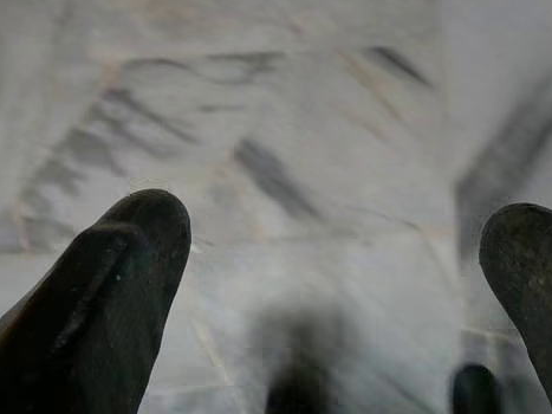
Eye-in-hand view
Input: distance camera the point at x=384, y=402
Output: It's roughly 26.1 inches from the lens.
Input: Depth reading at the point at x=460, y=131?
Output: 30.2 inches or so.
Input: I wonder if the point at x=130, y=253 is further away from the camera than the point at x=443, y=59.
Output: no
Input: Quick sanity check: the point at x=364, y=196 more than 15 inches out from the camera?
Output: yes
